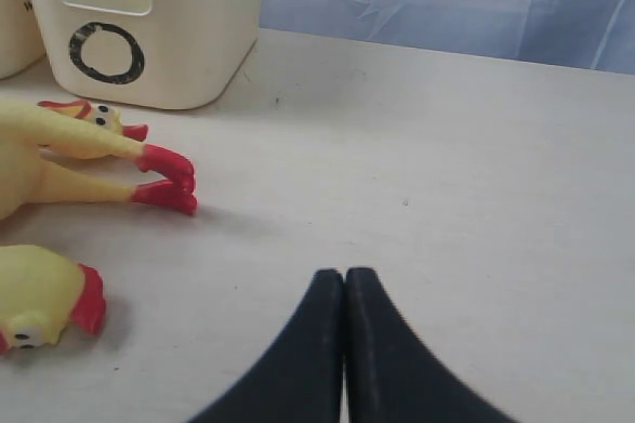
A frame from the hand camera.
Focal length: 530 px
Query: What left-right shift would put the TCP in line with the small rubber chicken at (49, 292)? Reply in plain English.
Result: The side-to-side move that centers the gripper on the small rubber chicken at (49, 292) is 150 mm left.
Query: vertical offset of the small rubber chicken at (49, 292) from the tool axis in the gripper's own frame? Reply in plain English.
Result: In the gripper's frame, the vertical correction needed to align with the small rubber chicken at (49, 292) is 87 mm down.
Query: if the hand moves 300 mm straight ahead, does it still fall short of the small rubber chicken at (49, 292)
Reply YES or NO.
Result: NO
